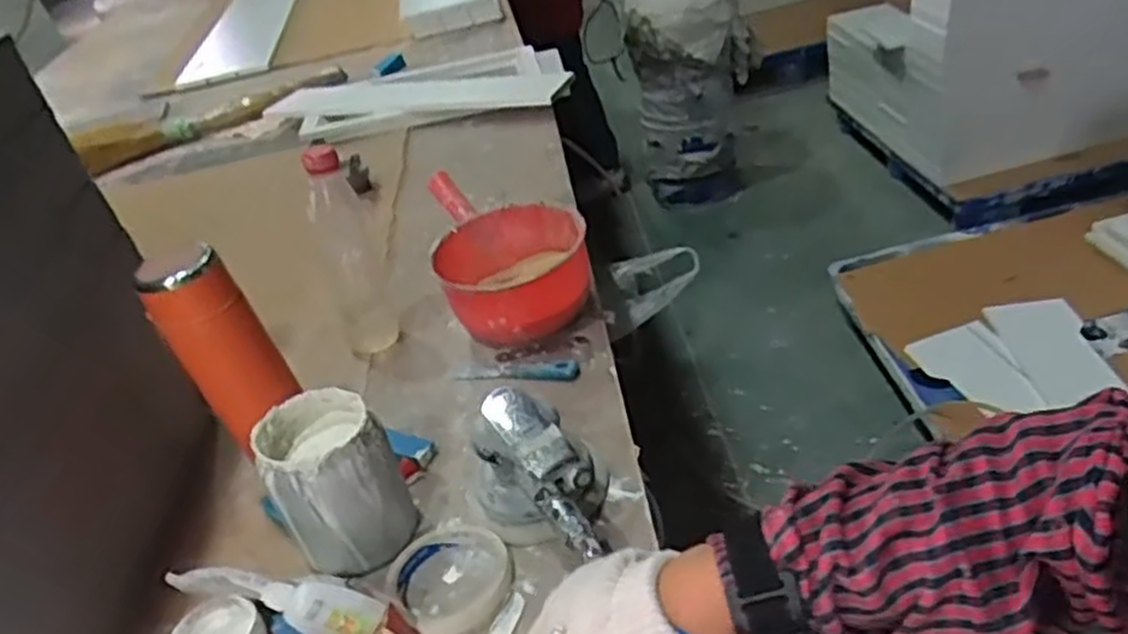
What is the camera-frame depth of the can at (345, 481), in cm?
62.3
